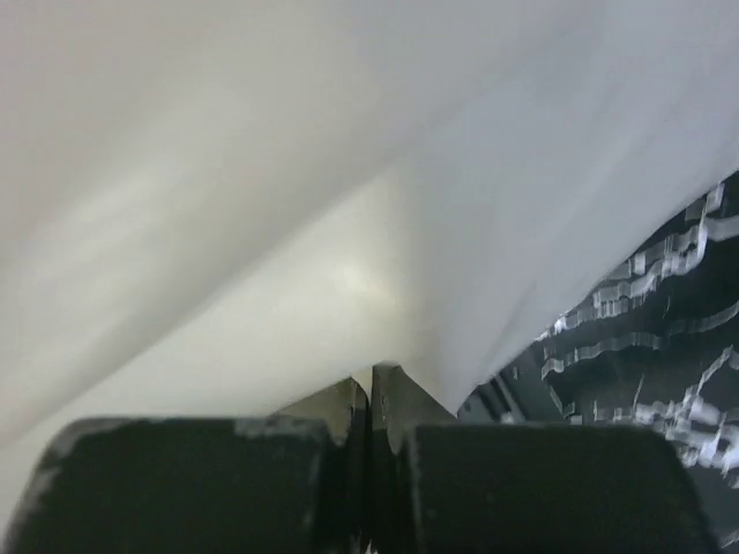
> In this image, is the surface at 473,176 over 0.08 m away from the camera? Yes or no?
Yes
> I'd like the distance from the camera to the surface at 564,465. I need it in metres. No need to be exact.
0.03
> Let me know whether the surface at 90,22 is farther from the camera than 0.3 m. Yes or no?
No
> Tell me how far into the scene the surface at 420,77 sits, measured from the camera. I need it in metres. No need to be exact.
0.14
